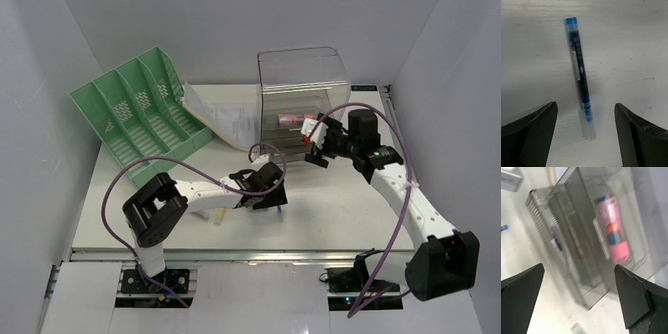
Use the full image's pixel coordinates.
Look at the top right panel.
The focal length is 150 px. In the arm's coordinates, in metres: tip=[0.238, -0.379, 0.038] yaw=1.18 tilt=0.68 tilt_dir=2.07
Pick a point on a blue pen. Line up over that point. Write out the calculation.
Blue pen: pixel (580, 73)
Where the gripper would land: (579, 99)
Gap right in the picture ≈ 0.000 m
Gap up in the picture ≈ 0.031 m
Picture right, in the arm's axes = (cos(yaw), sin(yaw)) = (cos(1.18), sin(1.18)) = (0.381, 0.925)
Picture up, in the arm's axes = (-sin(yaw), cos(yaw)) = (-0.925, 0.381)
Move = gap right × picture right + gap up × picture up = 0.000 × (0.381, 0.925) + 0.031 × (-0.925, 0.381) = (-0.029, 0.012) m
New position = tip + move = (0.238, -0.379) + (-0.029, 0.012) = (0.209, -0.367) m
Distance to move = √((-0.029)² + 0.012²) = 0.031 m
Lined up before moving (within 0.02 m)? 0.031 ≥ 0.02, so no
